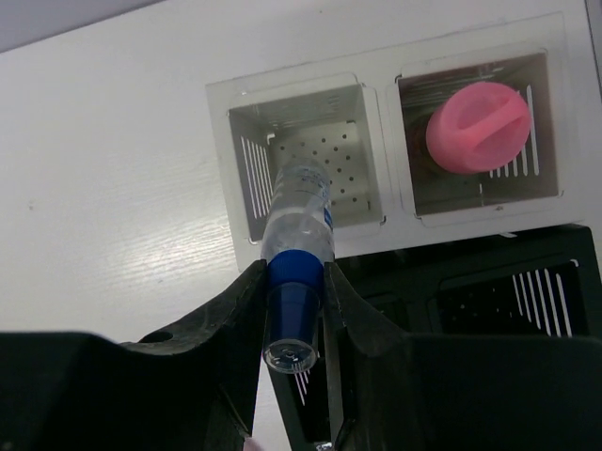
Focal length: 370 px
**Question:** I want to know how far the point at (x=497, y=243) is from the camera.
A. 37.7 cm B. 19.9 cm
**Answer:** B

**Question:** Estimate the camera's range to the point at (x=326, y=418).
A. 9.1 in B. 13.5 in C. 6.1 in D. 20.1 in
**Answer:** A

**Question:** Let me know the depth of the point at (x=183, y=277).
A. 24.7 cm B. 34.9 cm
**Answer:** B

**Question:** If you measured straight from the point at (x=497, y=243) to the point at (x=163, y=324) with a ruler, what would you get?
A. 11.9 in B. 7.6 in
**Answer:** A

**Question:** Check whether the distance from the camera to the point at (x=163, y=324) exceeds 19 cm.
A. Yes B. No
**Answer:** A

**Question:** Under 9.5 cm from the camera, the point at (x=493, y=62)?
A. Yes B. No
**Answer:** B

